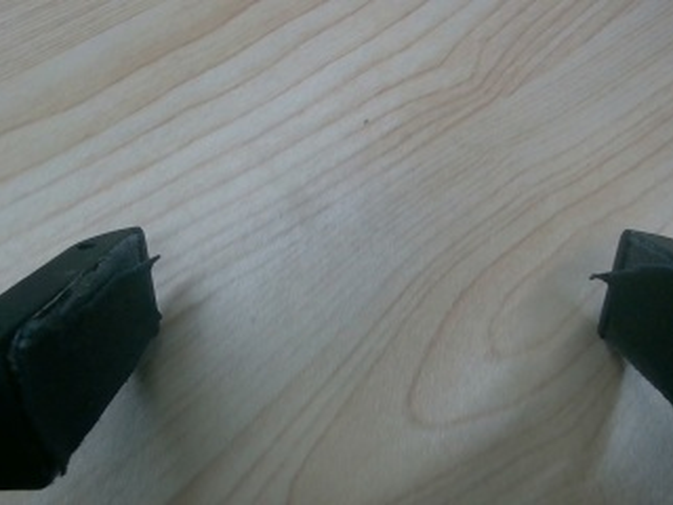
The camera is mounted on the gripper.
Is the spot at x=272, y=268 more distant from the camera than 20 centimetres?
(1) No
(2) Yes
(1) No

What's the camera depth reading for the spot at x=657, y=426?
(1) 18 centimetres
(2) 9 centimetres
(2) 9 centimetres

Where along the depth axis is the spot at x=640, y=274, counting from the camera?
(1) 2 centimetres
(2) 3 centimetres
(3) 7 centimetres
(3) 7 centimetres

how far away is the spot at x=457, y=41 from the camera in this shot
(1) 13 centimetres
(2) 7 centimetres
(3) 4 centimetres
(1) 13 centimetres

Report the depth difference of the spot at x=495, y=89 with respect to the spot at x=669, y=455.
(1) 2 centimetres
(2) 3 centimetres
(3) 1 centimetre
(2) 3 centimetres

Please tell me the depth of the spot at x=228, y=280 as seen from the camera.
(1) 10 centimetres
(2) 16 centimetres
(1) 10 centimetres

